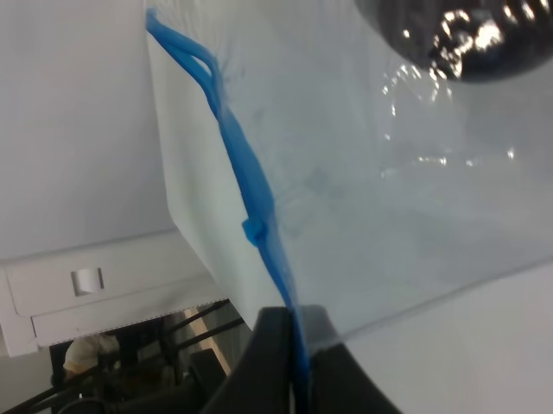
If I drew a straight line from the surface at (74, 120) to the surface at (155, 210), how long would it be?
Options: 38.1 centimetres | 18.6 centimetres

18.6 centimetres

If I drew a straight line from the surface at (461, 270) to the surface at (350, 128), how long would it be?
Options: 3.2 centimetres | 11.2 centimetres | 6.0 centimetres | 20.8 centimetres

11.2 centimetres

If I drew a straight line from the surface at (12, 195) to the surface at (371, 144), how long would it be?
Options: 38.1 centimetres | 62.9 centimetres | 23.1 centimetres

62.9 centimetres

I want to know how far the surface at (350, 128) is from the camera.
Options: 45.5 centimetres | 32.2 centimetres

32.2 centimetres

i need the depth for the surface at (84, 266)
Options: 122.9 centimetres | 70.7 centimetres | 40.7 centimetres | 23.4 centimetres

122.9 centimetres

Which is closer: the surface at (74, 120), the surface at (461, 270)?
Options: the surface at (461, 270) | the surface at (74, 120)

the surface at (461, 270)

